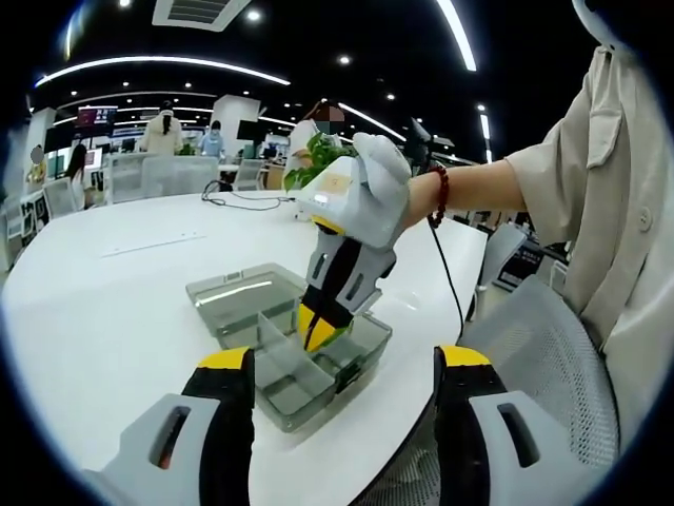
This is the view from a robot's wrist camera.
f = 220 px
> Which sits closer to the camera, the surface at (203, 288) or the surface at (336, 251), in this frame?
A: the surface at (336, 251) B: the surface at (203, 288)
A
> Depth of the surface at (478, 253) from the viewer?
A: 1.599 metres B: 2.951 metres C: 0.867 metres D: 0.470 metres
C
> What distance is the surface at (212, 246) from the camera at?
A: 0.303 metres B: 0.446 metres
B
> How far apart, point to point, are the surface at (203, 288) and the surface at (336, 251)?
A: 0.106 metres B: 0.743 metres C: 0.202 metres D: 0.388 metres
C
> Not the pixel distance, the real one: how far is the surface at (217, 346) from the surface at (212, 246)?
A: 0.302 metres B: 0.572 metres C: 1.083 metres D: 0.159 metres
A
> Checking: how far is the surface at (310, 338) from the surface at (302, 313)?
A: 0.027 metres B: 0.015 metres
A
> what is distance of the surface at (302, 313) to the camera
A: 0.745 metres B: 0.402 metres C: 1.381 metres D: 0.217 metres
D
